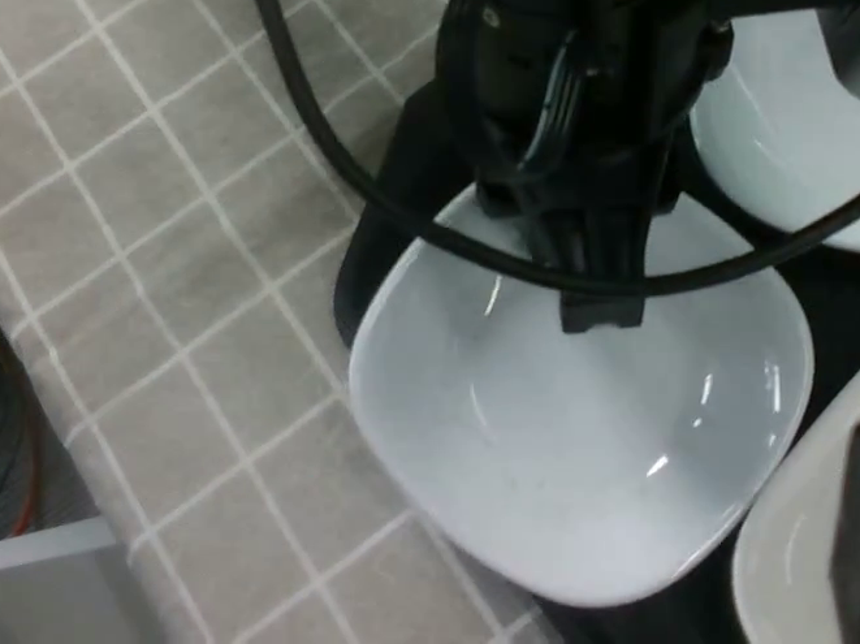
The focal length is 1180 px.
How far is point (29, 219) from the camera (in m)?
0.452
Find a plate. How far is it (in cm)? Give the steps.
Position in the image: (582, 450)
Opposite edges: (354, 413), (785, 448)
Span in the image = sqrt((785 - 354)^2 + (448 - 413)^2) = 432 px
True span: about 12.9 cm
Distance = focal length * true span / span in the image = 1180 * 12.9 / 432 = 35.2 cm
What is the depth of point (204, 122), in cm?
45.3
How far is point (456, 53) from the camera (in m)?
0.269
